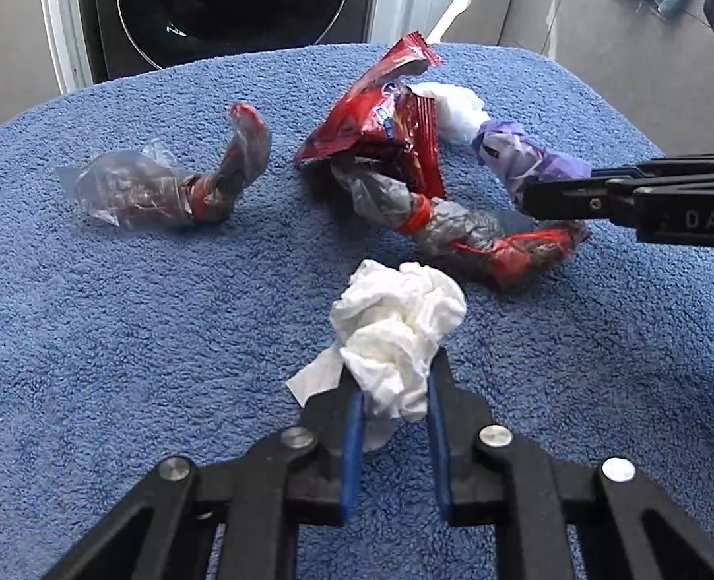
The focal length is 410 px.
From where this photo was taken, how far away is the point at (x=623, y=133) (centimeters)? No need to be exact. roughly 29 cm
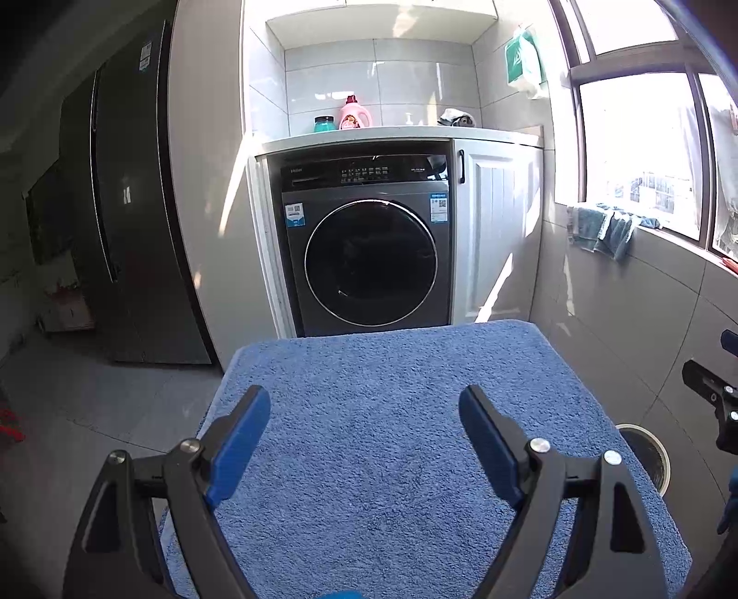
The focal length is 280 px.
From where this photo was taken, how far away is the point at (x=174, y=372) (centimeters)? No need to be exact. roughly 124 cm
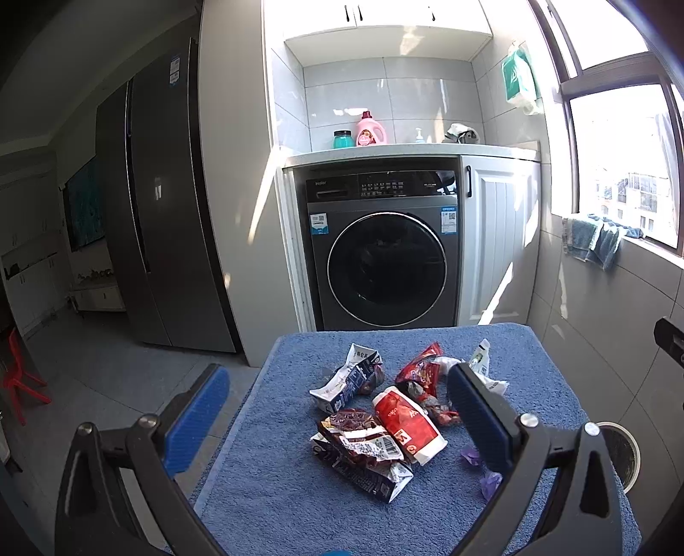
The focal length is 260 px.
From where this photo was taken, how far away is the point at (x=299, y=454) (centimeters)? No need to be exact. roughly 31 cm
